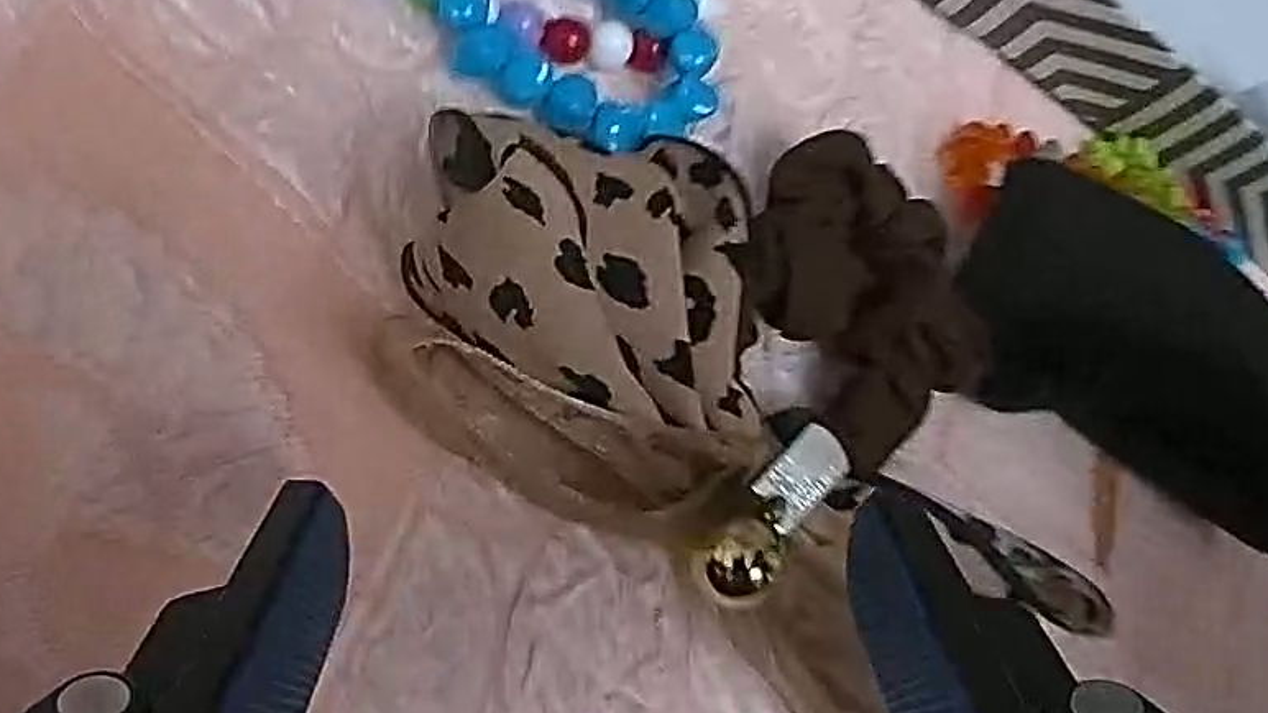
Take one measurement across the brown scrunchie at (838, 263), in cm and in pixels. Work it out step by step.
True size ≈ 5.1 cm
Edge pixels: (781, 155), (930, 398)
Apparent size = √((930 − 781)² + (398 − 155)²) = 285 px
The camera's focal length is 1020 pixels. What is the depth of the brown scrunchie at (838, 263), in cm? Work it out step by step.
Depth = focal length × true size ÷ apparent size = 1020 × 5.1 ÷ 285 = 18.3 cm
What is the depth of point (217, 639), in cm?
8.3
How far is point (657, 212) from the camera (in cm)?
14.5
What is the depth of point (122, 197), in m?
0.15
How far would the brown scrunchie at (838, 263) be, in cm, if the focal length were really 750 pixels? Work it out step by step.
Depth = focal length × true size ÷ apparent size = 750 × 5.1 ÷ 285 = 13.4 cm
